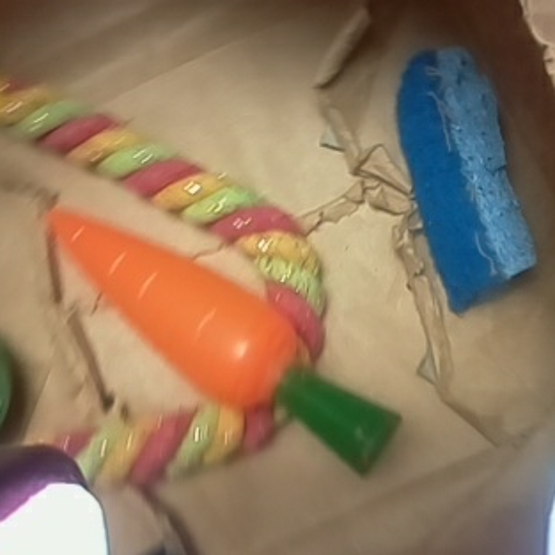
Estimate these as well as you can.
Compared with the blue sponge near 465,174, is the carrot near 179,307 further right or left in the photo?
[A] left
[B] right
[A] left
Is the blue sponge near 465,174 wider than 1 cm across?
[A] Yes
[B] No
[A] Yes
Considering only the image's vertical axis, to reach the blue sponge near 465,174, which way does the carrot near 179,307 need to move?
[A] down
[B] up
[B] up
